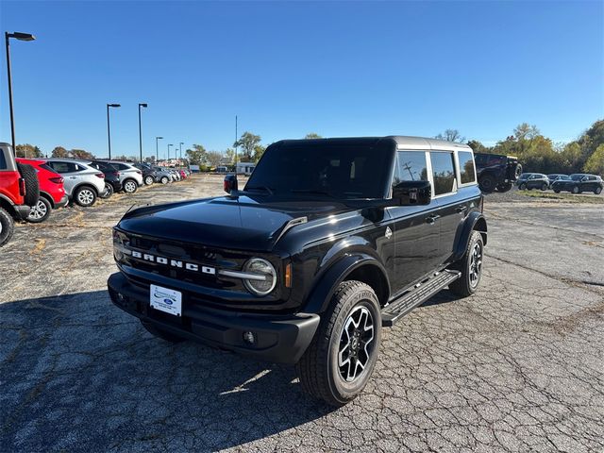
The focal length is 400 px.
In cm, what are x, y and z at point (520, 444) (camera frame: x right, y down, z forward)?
(133, 133, 241)

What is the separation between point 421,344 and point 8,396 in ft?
11.0

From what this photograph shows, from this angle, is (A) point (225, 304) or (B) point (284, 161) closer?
(A) point (225, 304)

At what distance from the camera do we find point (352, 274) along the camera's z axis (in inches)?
117

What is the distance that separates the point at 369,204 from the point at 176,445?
7.10 ft

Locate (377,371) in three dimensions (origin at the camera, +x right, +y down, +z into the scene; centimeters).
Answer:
(63, 120, 328)

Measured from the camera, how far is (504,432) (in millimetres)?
2523

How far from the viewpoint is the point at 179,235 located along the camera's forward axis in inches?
101

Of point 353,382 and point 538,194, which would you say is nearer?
point 353,382

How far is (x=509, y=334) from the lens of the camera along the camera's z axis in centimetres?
404

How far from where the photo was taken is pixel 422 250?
389cm

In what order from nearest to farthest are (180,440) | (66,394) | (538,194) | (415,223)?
(180,440)
(66,394)
(415,223)
(538,194)

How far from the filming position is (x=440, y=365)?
3371mm

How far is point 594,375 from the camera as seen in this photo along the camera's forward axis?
10.8 ft

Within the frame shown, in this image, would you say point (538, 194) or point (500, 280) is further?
point (538, 194)

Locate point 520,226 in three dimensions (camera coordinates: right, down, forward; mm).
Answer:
(6613, 14, 11961)

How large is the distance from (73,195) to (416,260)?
1344cm

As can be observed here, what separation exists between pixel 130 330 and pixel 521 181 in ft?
128

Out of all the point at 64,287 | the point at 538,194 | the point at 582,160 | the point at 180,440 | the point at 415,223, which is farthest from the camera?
the point at 582,160

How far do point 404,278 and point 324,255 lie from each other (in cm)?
137

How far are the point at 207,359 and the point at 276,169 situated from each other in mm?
2000

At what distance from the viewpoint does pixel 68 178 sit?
13.4 metres

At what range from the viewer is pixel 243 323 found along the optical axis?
230 centimetres
